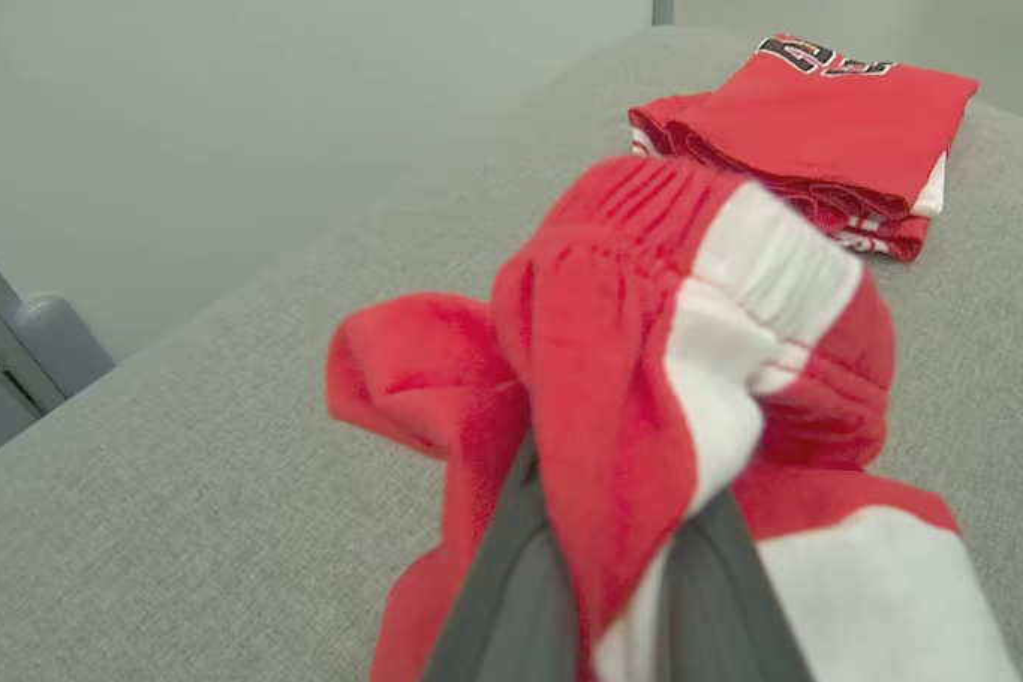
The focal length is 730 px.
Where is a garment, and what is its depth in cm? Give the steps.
Location: (821, 122)
Opposite edges: (677, 96), (944, 173)
Span in pixels = sqrt((944 - 677)^2 + (173 - 96)^2) = 278 px
Real span: about 16.6 cm
Distance from the camera = focal length * real span / span in pixels = 730 * 16.6 / 278 = 43.6 cm
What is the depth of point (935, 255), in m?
0.40
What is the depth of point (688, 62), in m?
0.57
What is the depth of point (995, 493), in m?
0.30
